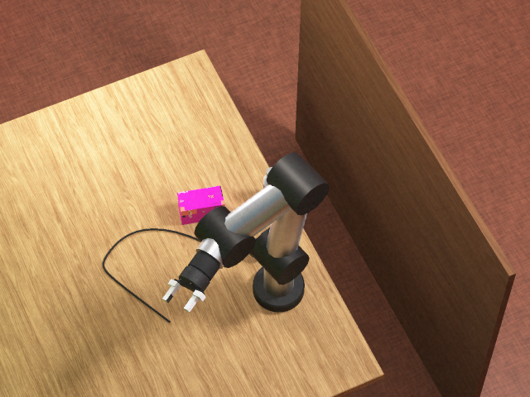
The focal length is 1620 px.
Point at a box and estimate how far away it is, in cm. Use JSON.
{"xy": [199, 203], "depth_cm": 443.0}
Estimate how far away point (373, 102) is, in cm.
454.7
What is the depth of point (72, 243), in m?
4.45
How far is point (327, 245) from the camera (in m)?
5.26
